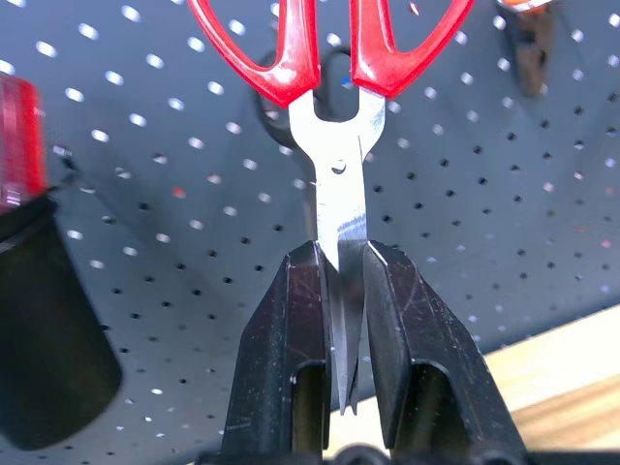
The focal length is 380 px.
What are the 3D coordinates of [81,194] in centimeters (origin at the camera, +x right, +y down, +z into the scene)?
(-13.8, -2.4, 22.9)

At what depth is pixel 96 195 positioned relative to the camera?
23.1 cm

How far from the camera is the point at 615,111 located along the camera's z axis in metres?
0.26

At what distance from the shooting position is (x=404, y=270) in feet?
0.27

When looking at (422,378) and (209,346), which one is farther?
(209,346)

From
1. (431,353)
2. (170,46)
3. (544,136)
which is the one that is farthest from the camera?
(544,136)

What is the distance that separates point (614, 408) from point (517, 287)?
0.10 metres

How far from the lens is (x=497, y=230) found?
11.50 inches

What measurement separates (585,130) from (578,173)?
33 mm

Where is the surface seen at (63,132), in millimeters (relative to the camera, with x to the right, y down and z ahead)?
(-138, -57, 212)

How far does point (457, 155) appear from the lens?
0.26m

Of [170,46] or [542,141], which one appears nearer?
[170,46]

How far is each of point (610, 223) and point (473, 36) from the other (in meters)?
0.20

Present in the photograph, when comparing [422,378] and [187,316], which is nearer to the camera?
[422,378]

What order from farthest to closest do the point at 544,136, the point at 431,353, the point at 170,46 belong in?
the point at 544,136
the point at 170,46
the point at 431,353

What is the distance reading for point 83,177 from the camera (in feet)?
0.74

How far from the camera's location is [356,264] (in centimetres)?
10.3

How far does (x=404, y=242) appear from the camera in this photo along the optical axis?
28.1cm

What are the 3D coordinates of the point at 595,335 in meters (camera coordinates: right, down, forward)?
(0.228, 0.081, 0.300)

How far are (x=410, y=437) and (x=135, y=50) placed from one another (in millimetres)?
219

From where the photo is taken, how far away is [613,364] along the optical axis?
285 millimetres

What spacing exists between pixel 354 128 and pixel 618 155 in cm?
28.3

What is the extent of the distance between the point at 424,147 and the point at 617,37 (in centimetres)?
13.9
